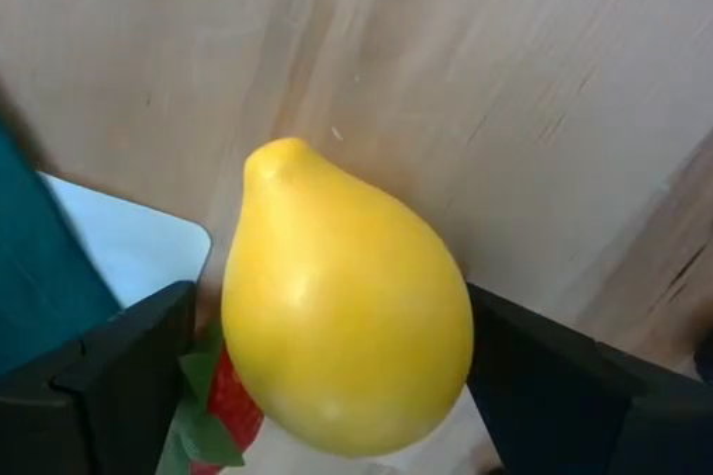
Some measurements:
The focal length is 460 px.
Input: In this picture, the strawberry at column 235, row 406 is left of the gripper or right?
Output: Left
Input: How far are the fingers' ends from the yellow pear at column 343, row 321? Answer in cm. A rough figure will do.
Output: 4 centimeters
